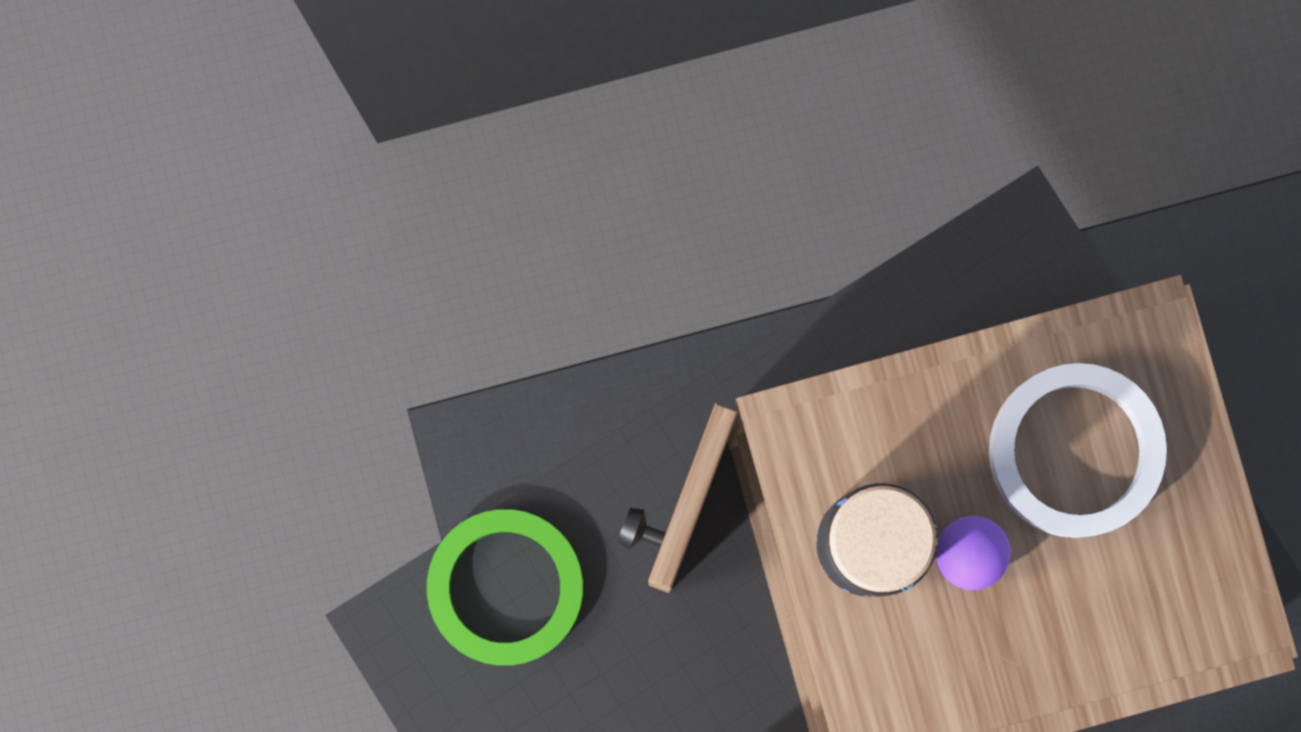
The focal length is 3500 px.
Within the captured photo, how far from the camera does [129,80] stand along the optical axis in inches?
131.00

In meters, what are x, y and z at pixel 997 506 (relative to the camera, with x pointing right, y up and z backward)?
(0.203, -0.082, -2.050)

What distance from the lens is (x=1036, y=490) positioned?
2.050m

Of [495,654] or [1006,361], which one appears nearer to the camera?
[1006,361]

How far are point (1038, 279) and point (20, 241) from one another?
1.251 m

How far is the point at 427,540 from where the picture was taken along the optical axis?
329.6 centimetres

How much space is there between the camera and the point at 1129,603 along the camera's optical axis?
2046mm

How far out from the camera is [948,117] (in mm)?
3324

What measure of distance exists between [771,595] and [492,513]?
0.198m

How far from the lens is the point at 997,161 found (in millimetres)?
3321

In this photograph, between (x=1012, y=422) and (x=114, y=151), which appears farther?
(x=114, y=151)

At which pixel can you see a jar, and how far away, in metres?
(877, 541), 1.919 metres

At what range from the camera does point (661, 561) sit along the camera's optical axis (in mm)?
2048

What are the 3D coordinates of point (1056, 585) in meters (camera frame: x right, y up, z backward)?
(0.237, -0.128, -2.046)

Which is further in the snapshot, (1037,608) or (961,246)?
(961,246)

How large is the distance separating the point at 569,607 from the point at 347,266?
100.3 cm

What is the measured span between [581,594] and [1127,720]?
383 millimetres

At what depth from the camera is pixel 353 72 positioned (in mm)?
2911
